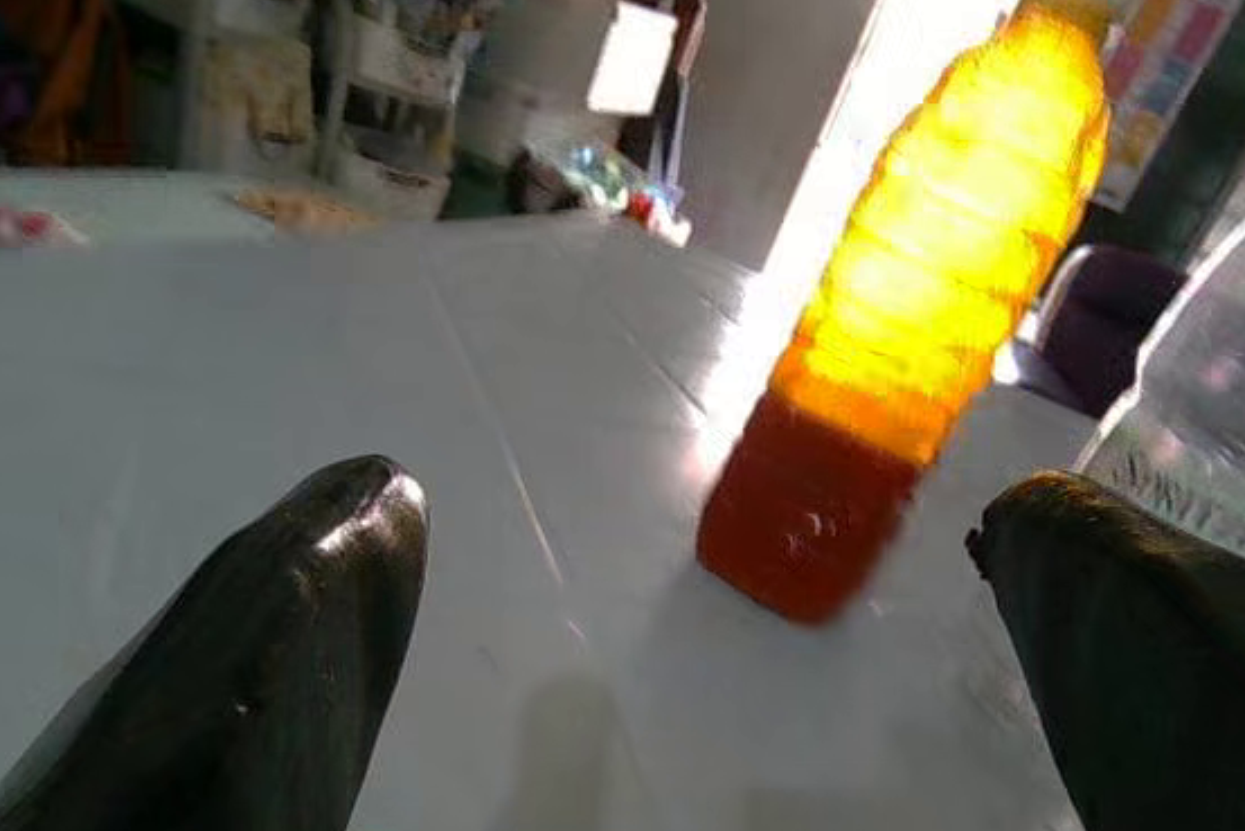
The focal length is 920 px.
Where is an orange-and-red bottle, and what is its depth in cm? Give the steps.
Position in the image: (906, 354)
Opposite edges: (834, 249), (1001, 344)
Apparent size = sqrt((1001 - 834)^2 + (344 - 249)^2) = 192 px
Actual size ≈ 5.3 cm
Depth = focal length * actual size / apparent size = 920 * 5.3 / 192 = 25.4 cm
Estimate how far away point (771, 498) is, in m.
0.274
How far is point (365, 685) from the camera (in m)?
0.083
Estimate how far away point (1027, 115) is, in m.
0.227
